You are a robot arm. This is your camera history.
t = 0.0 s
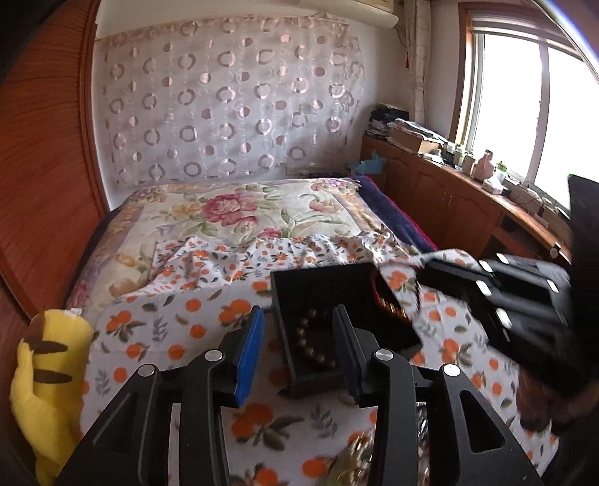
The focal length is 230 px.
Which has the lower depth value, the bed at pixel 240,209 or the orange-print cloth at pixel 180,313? The orange-print cloth
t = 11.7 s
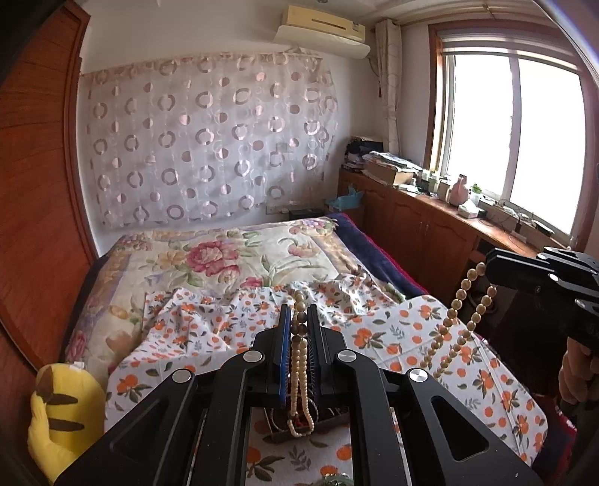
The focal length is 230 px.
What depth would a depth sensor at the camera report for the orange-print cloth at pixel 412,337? Approx. 0.38 m
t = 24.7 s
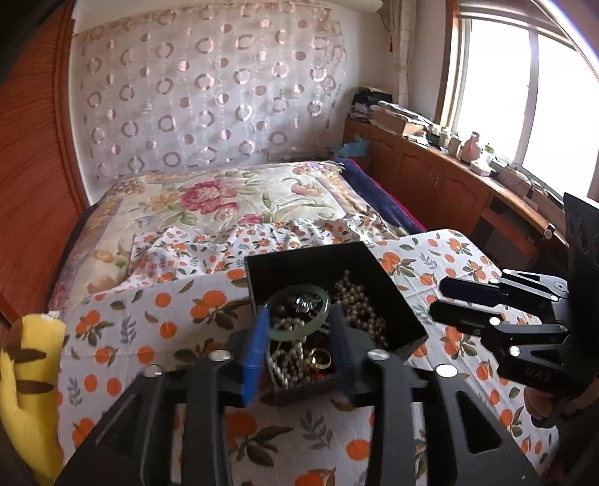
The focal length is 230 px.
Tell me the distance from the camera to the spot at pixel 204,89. Approx. 1.35 m
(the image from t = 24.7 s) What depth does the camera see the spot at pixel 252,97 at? Approx. 1.54 m
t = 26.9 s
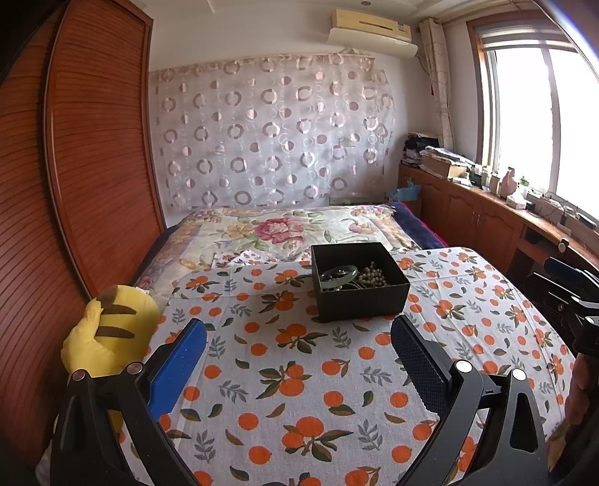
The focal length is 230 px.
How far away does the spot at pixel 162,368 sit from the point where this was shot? Approx. 0.07 m
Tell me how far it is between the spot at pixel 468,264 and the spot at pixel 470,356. Approx. 0.27 m
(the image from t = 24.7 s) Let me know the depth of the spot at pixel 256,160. Approx. 1.94 m
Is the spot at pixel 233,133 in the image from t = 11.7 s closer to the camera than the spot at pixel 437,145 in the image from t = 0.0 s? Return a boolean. False
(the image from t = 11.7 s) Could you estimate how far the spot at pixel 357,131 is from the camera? Approx. 2.07 m
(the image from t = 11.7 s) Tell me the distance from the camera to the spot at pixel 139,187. Approx. 1.57 m
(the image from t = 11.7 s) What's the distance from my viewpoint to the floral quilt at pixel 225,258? Approx. 1.07 m
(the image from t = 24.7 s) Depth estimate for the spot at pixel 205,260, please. Approx. 0.61 m
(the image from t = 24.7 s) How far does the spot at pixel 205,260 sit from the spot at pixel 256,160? Approx. 1.59 m
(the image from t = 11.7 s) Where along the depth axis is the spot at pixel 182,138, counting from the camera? Approx. 1.54 m
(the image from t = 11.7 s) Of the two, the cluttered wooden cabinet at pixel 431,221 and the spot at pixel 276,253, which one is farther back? The cluttered wooden cabinet at pixel 431,221
